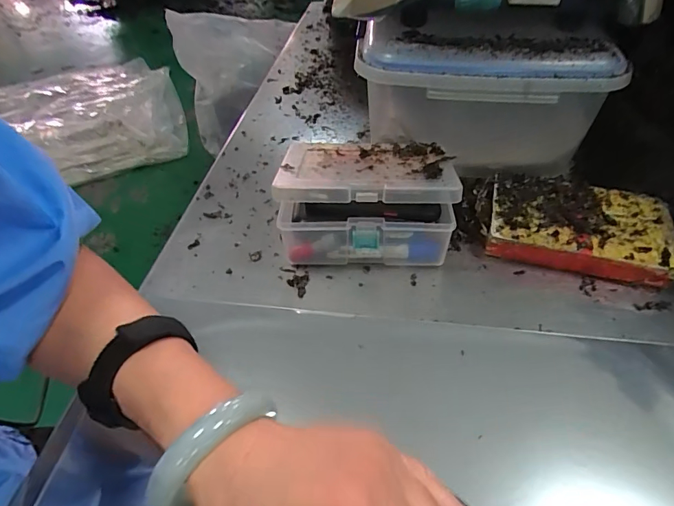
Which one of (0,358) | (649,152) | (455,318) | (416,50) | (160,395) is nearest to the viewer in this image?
(160,395)

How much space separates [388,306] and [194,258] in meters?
0.231

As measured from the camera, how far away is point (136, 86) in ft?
7.574

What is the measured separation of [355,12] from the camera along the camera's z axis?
0.478m

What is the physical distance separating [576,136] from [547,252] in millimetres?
165

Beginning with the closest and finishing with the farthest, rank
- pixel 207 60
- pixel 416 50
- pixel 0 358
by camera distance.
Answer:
pixel 0 358, pixel 416 50, pixel 207 60

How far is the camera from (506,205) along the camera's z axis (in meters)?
0.467

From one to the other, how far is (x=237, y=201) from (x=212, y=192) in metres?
0.041

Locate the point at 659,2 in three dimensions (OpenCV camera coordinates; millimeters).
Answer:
(332, -258, 420)

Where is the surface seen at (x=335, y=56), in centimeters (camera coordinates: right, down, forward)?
(-0.1, -40.5, 88.3)

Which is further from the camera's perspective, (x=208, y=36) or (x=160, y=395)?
(x=208, y=36)

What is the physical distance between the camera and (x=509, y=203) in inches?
18.48

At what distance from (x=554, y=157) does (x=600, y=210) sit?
105mm

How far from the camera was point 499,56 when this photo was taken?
0.430 m

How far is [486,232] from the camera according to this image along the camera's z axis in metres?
0.453

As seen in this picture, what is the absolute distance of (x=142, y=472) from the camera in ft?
1.422

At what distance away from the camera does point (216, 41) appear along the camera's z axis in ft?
4.261

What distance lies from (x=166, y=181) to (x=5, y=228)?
162.9 cm

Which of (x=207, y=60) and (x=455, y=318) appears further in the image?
(x=207, y=60)

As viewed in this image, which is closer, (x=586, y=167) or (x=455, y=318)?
(x=455, y=318)

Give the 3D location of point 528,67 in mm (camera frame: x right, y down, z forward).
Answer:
(200, -193, 433)

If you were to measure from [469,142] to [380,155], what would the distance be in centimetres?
12.9

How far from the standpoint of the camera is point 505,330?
15.54 inches
